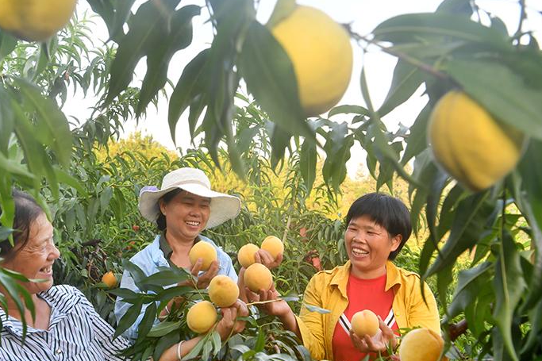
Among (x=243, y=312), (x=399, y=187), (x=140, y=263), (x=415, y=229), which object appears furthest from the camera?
(x=399, y=187)

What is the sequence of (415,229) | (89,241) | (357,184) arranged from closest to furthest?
(415,229) → (89,241) → (357,184)

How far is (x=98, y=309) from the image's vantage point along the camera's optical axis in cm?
248

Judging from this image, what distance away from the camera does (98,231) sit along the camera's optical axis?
3256 millimetres

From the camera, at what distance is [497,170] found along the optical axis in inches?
17.9

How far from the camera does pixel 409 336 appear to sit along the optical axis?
0.92 metres

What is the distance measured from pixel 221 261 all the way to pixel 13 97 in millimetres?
1535

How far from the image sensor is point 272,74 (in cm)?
46

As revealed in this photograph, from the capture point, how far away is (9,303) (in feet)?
5.06

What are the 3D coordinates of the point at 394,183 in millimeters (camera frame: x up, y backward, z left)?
(-31, -6201, -1175)

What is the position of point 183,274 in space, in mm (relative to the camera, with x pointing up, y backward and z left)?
(-217, -1481, 201)

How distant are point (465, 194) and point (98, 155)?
4111mm

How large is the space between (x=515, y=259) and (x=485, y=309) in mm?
191

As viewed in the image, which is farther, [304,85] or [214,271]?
[214,271]

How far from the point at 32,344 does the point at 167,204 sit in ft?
2.92

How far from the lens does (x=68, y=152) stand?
63 centimetres

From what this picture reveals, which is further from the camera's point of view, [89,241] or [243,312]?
[89,241]

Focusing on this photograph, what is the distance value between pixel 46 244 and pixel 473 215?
120 cm

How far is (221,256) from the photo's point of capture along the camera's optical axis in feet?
7.02

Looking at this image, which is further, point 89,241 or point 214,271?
point 89,241

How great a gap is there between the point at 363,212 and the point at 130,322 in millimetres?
1002

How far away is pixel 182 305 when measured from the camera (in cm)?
156

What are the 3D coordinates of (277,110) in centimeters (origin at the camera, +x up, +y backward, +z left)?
(5, -46, 0)
